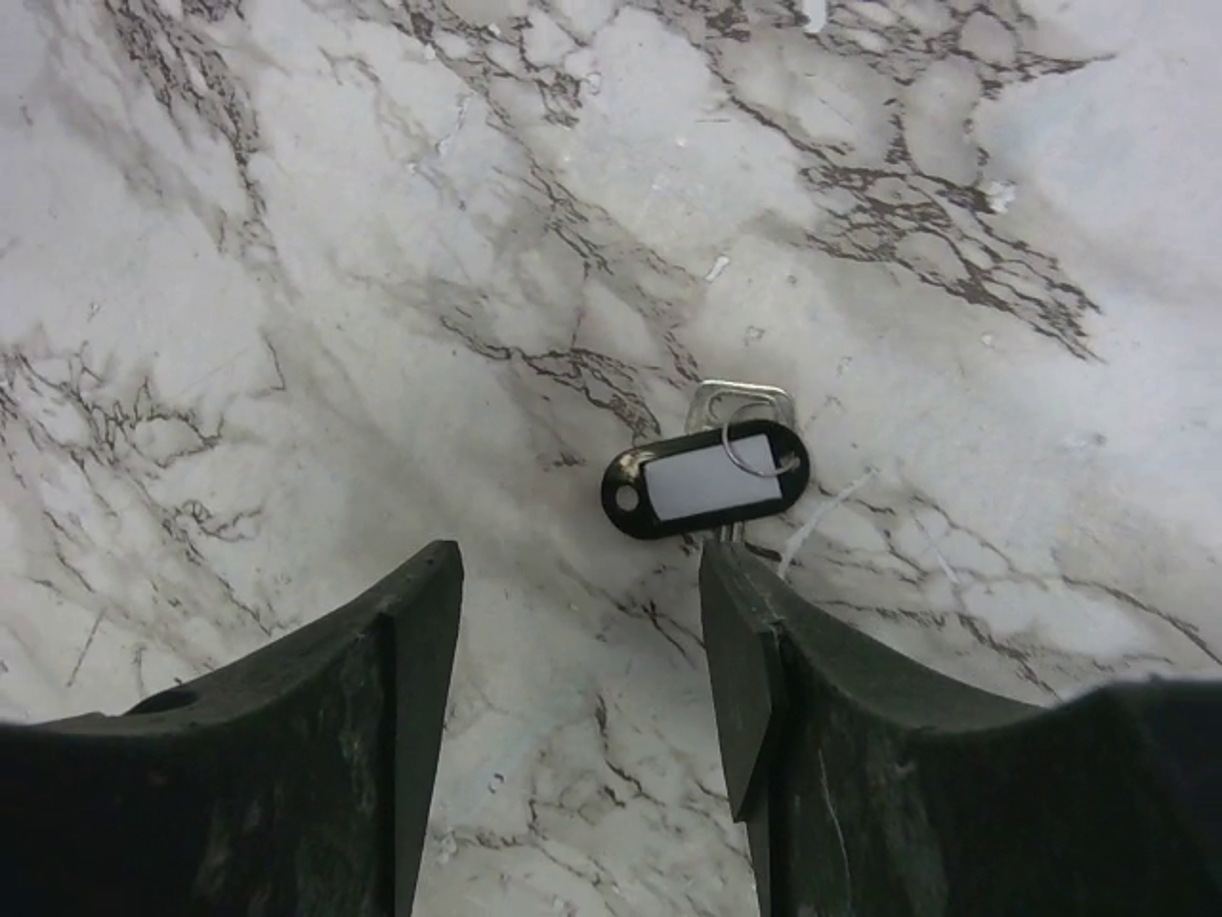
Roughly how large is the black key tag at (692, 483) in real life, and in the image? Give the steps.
Physical size ≈ 4.9 cm
Endpoints: (604, 504), (809, 456)
Size in pixels = √((809 - 604)² + (504 - 456)²) = 211 px
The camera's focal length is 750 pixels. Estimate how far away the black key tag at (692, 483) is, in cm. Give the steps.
Depth = focal length · physical size / size in pixels = 750 · 4.9 / 211 = 17.4 cm
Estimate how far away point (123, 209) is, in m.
0.21
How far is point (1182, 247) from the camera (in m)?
0.14
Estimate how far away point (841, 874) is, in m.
0.07
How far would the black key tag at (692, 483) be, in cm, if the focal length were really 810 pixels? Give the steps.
Depth = focal length · physical size / size in pixels = 810 · 4.9 / 211 = 18.8 cm
